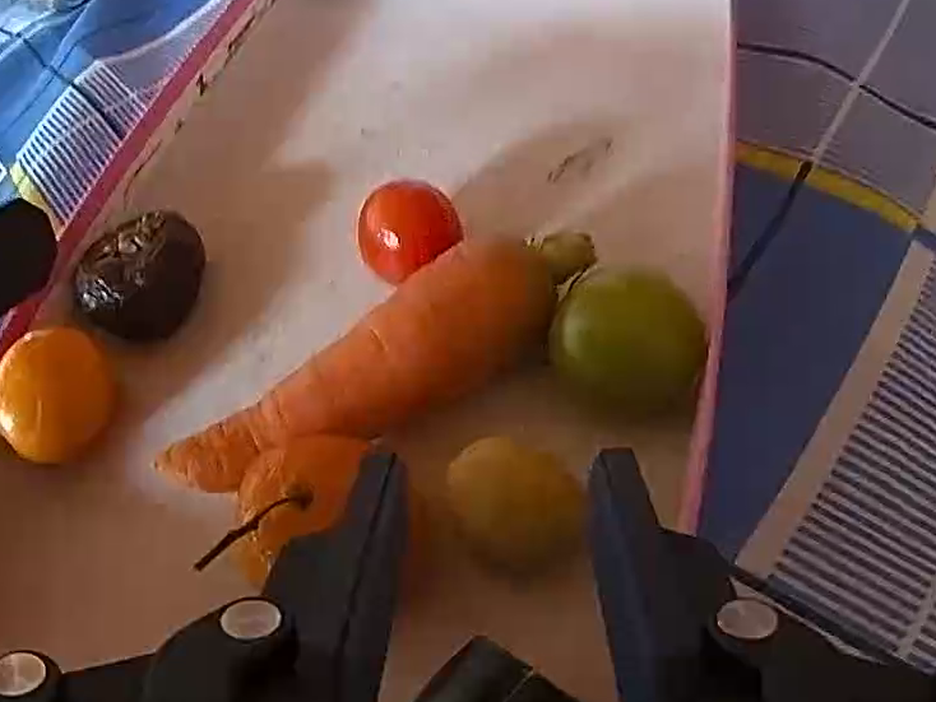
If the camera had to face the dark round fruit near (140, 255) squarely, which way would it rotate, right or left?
left

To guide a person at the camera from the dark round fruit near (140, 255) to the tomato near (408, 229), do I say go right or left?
right

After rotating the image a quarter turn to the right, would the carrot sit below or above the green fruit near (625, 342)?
above

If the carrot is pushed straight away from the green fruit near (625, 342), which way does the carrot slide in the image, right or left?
left

